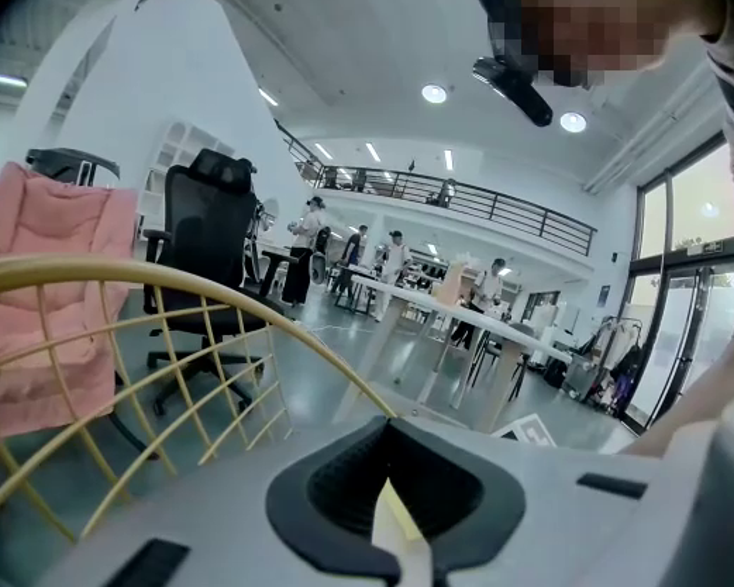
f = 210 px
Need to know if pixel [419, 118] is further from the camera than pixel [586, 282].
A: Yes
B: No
A: Yes
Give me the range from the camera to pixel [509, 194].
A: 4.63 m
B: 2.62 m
A: 4.63 m
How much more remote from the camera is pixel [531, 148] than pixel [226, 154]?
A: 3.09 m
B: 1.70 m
B: 1.70 m
